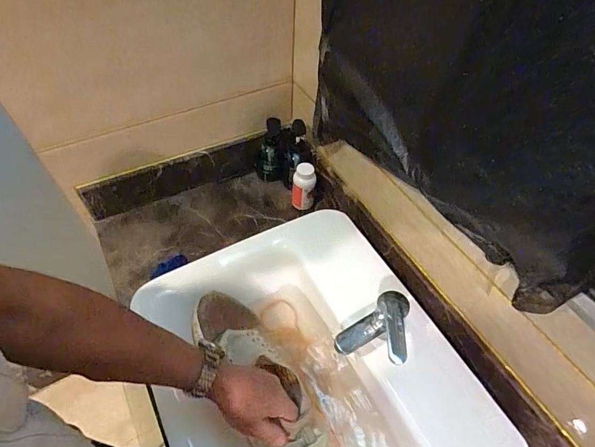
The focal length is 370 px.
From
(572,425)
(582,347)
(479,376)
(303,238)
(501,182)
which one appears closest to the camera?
(501,182)

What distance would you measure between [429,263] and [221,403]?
0.456 meters

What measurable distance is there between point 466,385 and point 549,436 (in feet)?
0.454

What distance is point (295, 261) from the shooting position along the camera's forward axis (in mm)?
749

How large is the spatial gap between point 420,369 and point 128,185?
0.762 metres

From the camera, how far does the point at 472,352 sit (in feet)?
2.142

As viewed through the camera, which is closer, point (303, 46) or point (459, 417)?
point (459, 417)

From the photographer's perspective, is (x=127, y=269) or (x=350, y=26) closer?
(x=350, y=26)

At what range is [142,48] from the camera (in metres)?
0.853

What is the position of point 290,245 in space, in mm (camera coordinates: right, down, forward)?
(-15, 45, 762)

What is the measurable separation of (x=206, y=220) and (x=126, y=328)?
54.2 cm

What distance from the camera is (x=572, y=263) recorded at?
15.65 inches

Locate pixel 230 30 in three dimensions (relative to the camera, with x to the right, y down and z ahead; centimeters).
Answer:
(-15.9, -45.8, 87.9)

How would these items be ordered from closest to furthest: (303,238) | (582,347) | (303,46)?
(582,347), (303,238), (303,46)

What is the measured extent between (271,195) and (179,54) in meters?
0.409

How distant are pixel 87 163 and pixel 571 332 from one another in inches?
36.60

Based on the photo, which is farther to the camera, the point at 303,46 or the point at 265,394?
the point at 303,46

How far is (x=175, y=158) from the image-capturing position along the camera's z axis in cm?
92.9

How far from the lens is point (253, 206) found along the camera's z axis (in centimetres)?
97.8

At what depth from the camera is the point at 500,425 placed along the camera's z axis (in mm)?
556

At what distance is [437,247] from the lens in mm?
673

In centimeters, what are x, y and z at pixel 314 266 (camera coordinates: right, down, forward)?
(3.4, 8.6, 74.7)

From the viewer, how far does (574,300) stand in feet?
1.431
